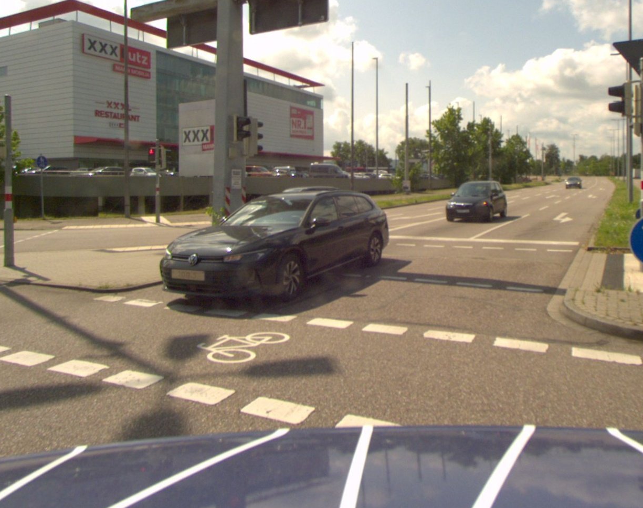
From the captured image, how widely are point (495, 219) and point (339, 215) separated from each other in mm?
11481

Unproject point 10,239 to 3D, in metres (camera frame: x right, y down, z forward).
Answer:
(-10.47, -0.65, 17.65)

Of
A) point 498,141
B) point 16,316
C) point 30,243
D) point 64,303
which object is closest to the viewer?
point 16,316

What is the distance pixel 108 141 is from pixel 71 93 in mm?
9778

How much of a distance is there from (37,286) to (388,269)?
6310 millimetres

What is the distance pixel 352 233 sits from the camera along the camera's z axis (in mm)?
8153

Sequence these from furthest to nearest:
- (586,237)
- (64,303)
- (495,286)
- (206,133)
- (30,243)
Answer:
(206,133)
(30,243)
(586,237)
(495,286)
(64,303)

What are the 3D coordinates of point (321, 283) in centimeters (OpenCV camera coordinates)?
(6, 41, 730)

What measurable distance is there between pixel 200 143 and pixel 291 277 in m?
22.6

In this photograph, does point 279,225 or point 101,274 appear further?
point 101,274

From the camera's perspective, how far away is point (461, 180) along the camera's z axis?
5597cm

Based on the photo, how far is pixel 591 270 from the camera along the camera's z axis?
952 centimetres

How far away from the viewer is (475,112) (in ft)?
195

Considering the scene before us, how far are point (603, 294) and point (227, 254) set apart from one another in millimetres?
6220

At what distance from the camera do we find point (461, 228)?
17574 mm

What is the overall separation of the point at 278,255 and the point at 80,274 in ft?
18.4

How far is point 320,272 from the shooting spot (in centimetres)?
735

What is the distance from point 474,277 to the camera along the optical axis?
9.57 m

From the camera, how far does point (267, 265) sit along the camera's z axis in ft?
20.3

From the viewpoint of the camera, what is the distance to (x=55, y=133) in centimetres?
7920

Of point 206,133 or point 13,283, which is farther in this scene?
point 206,133

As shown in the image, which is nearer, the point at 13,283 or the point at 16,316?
the point at 16,316

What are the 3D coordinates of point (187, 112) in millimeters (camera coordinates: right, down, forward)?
(-7566, -8221, 27628)
